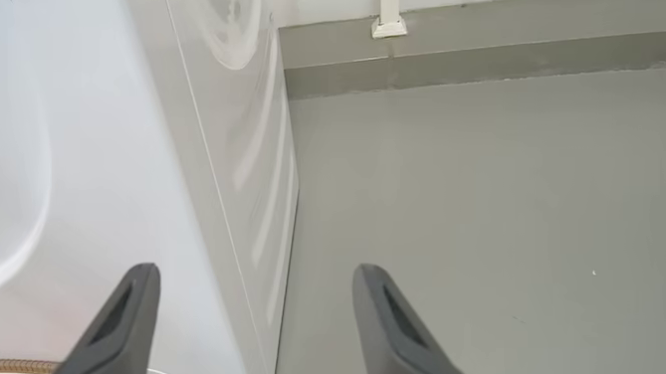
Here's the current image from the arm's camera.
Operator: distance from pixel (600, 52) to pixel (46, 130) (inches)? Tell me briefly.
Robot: The distance of pixel (600, 52) from pixel (46, 130) is about 41.0 inches.
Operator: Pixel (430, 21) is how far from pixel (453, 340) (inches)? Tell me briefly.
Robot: Going straight from pixel (453, 340) to pixel (430, 21) covers 31.3 inches.
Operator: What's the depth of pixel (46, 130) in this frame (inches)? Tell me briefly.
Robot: In this image, the depth of pixel (46, 130) is roughly 10.6 inches.
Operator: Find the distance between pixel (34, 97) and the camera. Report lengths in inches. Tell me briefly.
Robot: The distance between the lens and pixel (34, 97) is 10.4 inches.
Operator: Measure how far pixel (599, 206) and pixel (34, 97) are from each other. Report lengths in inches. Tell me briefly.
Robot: In the real scene, pixel (599, 206) and pixel (34, 97) are separated by 28.9 inches, point to point.
